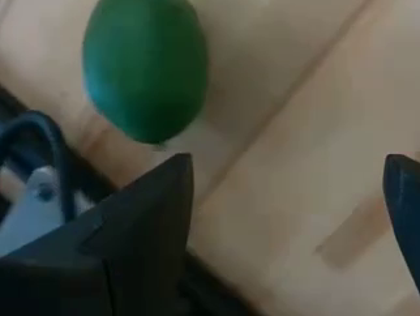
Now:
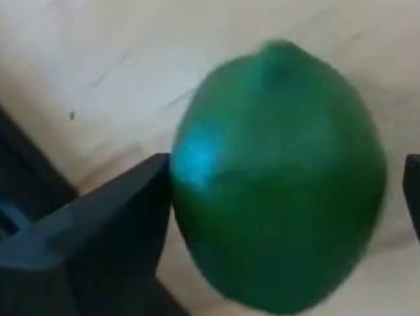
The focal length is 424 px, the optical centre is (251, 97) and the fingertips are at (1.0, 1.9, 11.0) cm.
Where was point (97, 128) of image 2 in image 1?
[79, 98]
